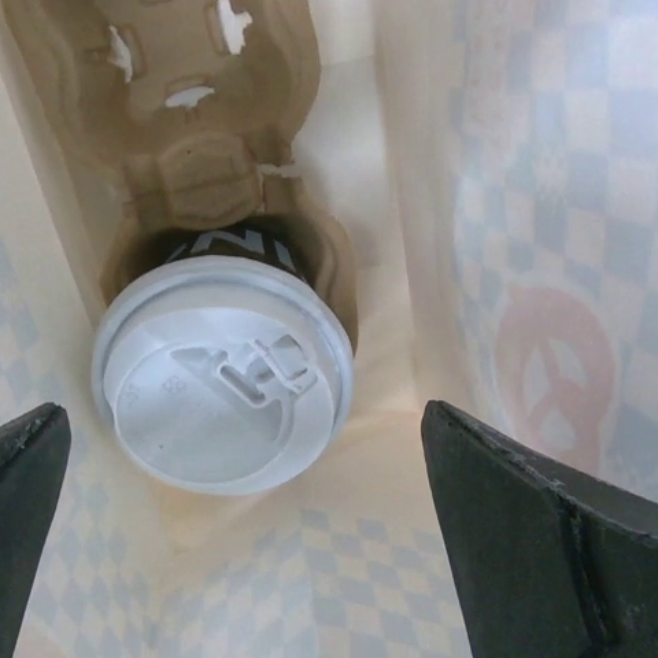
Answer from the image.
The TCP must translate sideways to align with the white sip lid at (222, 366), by 0.3 in left.
